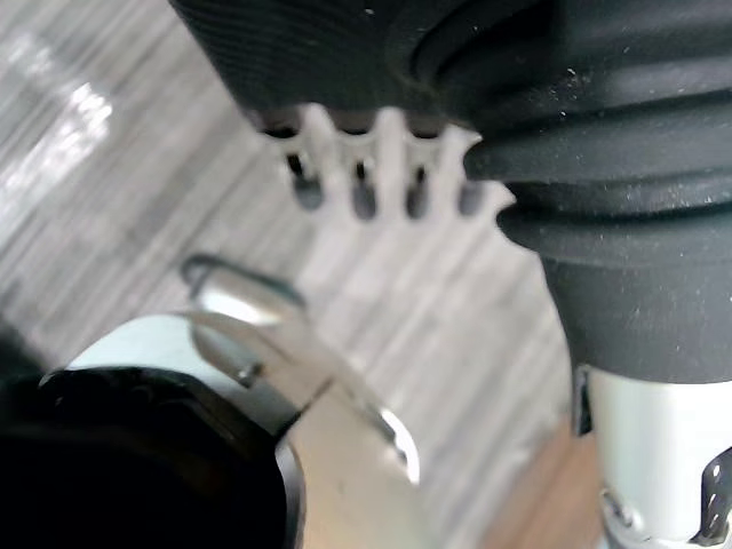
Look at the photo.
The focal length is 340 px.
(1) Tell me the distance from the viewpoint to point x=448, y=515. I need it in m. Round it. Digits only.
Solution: 0.72
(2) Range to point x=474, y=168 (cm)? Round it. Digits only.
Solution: 7
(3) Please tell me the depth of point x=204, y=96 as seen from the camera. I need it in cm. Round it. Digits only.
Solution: 50
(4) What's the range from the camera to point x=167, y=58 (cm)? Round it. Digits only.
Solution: 49
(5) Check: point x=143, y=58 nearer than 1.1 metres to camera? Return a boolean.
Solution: True
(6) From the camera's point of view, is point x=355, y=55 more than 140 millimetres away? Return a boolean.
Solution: False
